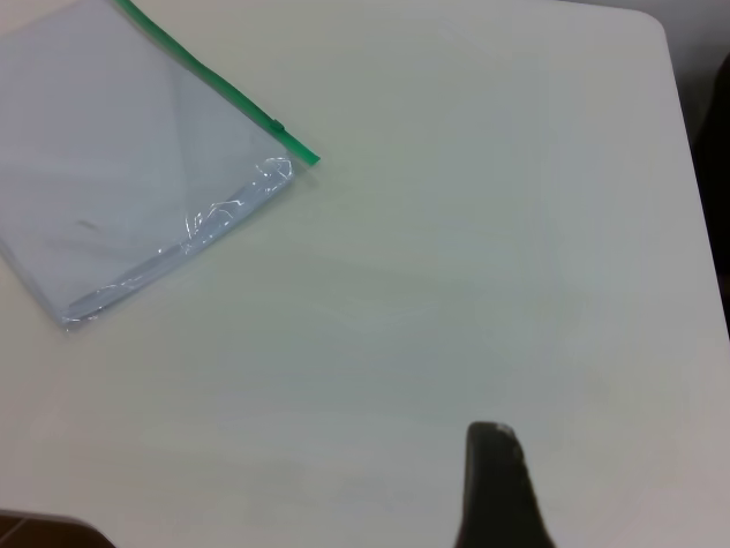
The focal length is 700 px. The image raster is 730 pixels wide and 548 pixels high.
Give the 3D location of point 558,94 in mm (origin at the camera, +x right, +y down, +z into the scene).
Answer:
(171, -159, 628)

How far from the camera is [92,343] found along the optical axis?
481 mm

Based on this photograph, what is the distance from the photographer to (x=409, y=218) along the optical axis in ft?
1.80

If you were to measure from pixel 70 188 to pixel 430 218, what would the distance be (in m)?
0.28

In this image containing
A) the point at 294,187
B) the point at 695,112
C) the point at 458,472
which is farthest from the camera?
the point at 695,112

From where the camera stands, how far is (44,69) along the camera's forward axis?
60.3 cm

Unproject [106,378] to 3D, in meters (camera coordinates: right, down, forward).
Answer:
(-0.172, 0.070, 0.469)

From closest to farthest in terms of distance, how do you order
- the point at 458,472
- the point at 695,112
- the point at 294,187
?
the point at 458,472
the point at 294,187
the point at 695,112

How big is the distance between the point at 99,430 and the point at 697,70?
0.68 meters

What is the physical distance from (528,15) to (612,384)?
379 millimetres

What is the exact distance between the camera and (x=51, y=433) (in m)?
0.45

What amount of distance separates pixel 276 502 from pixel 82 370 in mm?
159

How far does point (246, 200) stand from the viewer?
550 millimetres

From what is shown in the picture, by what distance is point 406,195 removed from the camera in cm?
55.9

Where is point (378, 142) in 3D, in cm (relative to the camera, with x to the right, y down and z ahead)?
(1.1, -11.0, 58.5)

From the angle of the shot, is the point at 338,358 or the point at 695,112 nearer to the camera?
the point at 338,358

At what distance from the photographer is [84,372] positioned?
47.1cm

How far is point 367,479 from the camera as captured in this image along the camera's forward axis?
44.3 cm

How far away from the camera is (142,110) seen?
59.1 centimetres

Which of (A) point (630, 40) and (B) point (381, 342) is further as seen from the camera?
(A) point (630, 40)

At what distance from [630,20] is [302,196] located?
38.0 cm

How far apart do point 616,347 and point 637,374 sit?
0.02 meters
